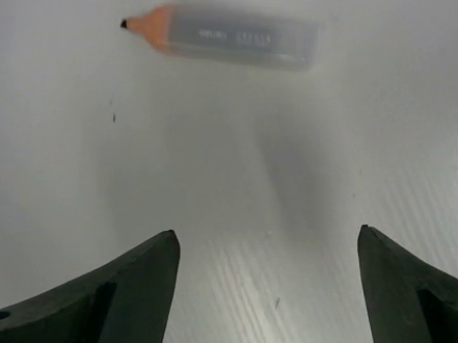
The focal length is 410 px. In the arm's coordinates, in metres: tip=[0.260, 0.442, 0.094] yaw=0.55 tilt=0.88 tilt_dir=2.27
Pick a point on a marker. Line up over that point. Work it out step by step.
Marker: pixel (178, 29)
Spot straight below the gripper: (295, 219)
Offset right in the picture ≈ -0.056 m
Offset up in the picture ≈ 0.096 m
Picture right, in the arm's axes = (cos(yaw), sin(yaw)) = (cos(0.55), sin(0.55)) = (0.853, 0.523)
Picture up, in the arm's axes = (-sin(yaw), cos(yaw)) = (-0.523, 0.853)
Move = offset right · picture right + offset up · picture up = -0.056 · (0.853, 0.523) + 0.096 · (-0.523, 0.853) = (-0.098, 0.053) m
Target = tip + move = (0.260, 0.442) + (-0.098, 0.053) = (0.162, 0.495) m
Distance to move = √((-0.098)² + 0.053²) = 0.111 m
Already lined up (within 0.02 m)? 0.111 ≥ 0.02, so no
